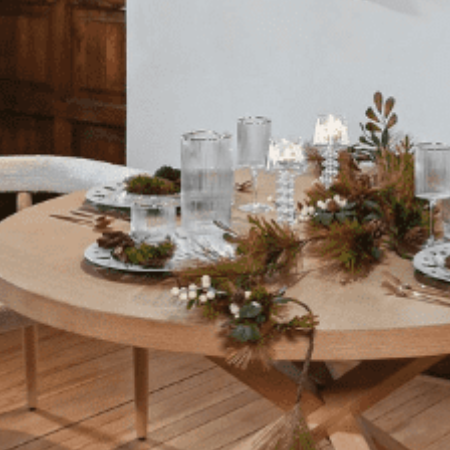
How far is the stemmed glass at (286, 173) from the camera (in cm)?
281.1
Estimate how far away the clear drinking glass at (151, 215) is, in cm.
251.0
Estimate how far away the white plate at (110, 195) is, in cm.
287.8
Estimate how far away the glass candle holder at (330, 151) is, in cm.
299.4
